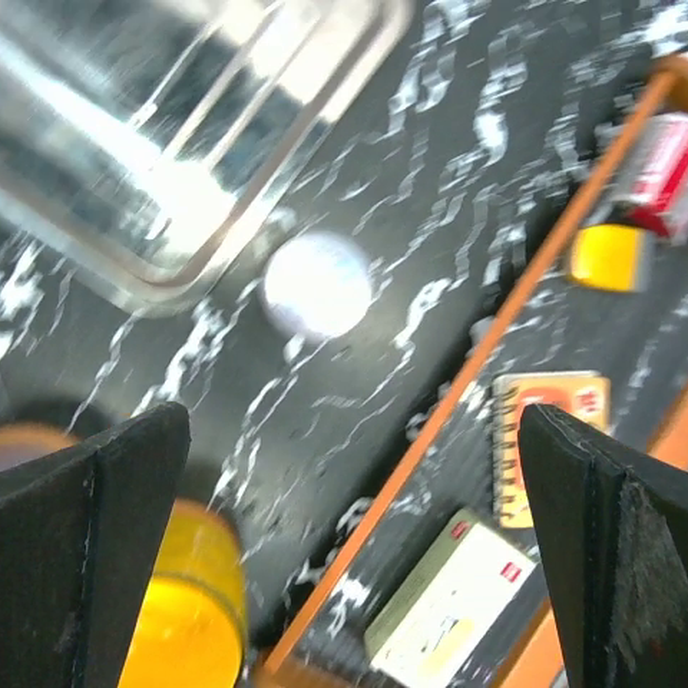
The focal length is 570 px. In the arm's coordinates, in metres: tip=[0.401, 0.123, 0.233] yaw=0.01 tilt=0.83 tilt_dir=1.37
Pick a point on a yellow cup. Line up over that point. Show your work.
Yellow cup: at (189, 634)
Going straight down, the gripper lands at: (285, 350)
Offset right in the picture ≈ -0.054 m
Offset up in the picture ≈ -0.128 m
Picture right, in the arm's axes = (cos(yaw), sin(yaw)) = (cos(0.01), sin(0.01)) = (1.000, 0.010)
Picture up, in the arm's axes = (-sin(yaw), cos(yaw)) = (-0.010, 1.000)
Move = offset right × picture right + offset up × picture up = -0.054 × (1.000, 0.010) + (-0.128) × (-0.010, 1.000) = (-0.053, -0.129) m
Goal = tip + move = (0.401, 0.123) + (-0.053, -0.129) = (0.348, -0.006) m
Length of the move = √((-0.053)² + (-0.129)²) = 0.139 m
Lined up to begin with (within 0.02 m)? 0.139 ≥ 0.02, so no
